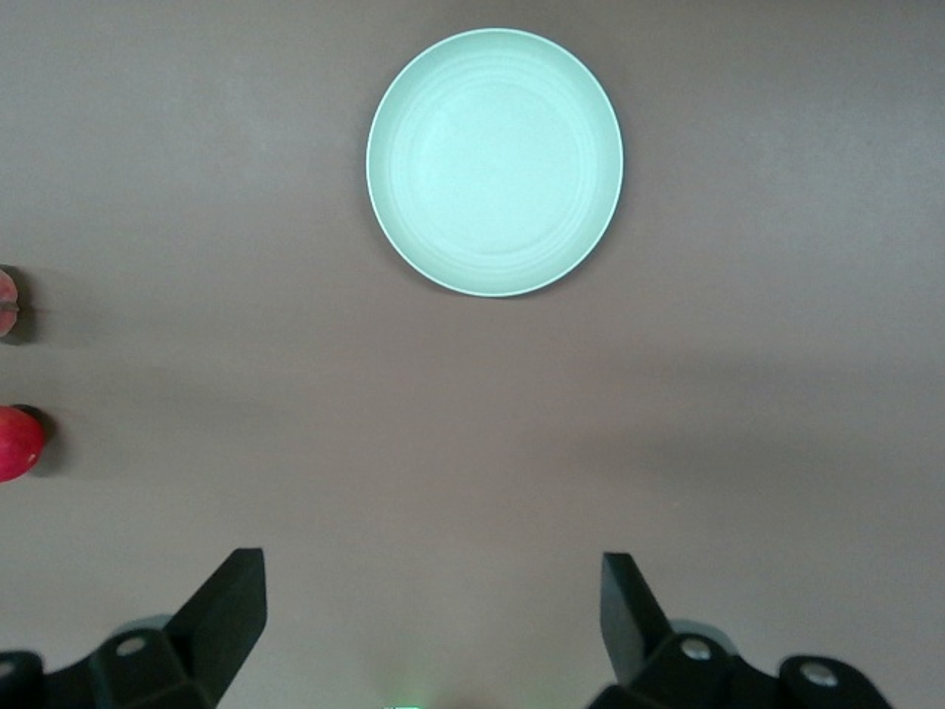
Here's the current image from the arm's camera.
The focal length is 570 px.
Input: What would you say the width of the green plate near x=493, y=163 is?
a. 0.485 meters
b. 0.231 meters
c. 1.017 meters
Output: b
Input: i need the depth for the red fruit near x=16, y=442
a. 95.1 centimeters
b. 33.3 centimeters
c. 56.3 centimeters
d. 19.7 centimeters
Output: c
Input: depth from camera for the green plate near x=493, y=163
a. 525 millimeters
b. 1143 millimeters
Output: a
